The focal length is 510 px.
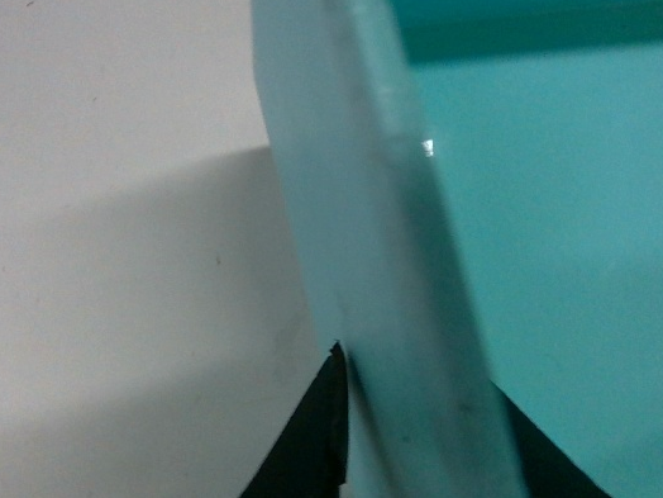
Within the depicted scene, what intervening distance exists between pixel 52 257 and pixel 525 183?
0.16 m

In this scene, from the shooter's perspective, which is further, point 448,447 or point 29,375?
point 29,375

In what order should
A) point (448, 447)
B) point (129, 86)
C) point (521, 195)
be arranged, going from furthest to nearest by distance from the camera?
1. point (129, 86)
2. point (521, 195)
3. point (448, 447)

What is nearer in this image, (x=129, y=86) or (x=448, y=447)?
(x=448, y=447)

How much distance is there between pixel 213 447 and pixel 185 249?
70 mm

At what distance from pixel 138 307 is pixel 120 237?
2.7 cm

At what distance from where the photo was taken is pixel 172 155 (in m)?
0.20

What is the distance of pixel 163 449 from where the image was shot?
0.559 feet

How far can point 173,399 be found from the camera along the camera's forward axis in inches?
6.87

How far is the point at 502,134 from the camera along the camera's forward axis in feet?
0.54

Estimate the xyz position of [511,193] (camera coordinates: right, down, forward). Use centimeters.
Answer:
(5.8, -1.8, 16.3)

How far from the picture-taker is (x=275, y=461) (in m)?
0.07

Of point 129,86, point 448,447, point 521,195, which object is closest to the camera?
point 448,447

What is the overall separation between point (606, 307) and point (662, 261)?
28 millimetres

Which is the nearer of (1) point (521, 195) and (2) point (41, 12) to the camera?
(1) point (521, 195)

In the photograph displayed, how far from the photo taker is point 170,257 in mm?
187

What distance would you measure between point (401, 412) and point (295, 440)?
16 mm

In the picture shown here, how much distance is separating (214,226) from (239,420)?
7.0cm

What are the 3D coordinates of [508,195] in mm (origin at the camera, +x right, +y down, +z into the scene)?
(57, -17, 163)

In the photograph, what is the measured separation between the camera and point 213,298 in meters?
0.18

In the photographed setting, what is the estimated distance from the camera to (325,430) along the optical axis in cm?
7.5

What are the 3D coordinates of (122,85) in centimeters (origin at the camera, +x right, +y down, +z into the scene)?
(-8.1, -6.3, 20.2)

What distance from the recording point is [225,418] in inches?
6.84
